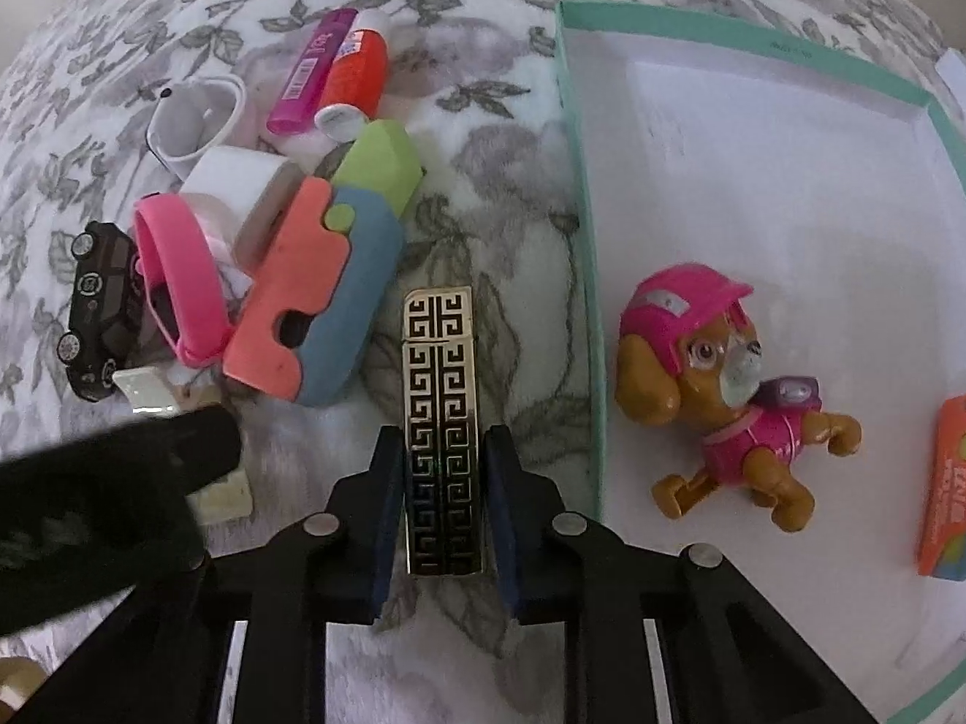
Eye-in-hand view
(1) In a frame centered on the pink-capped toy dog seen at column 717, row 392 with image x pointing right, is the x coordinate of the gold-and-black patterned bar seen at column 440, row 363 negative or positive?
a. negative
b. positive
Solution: a
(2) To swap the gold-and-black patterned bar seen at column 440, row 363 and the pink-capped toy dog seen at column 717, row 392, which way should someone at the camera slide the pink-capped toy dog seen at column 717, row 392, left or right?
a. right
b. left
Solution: b
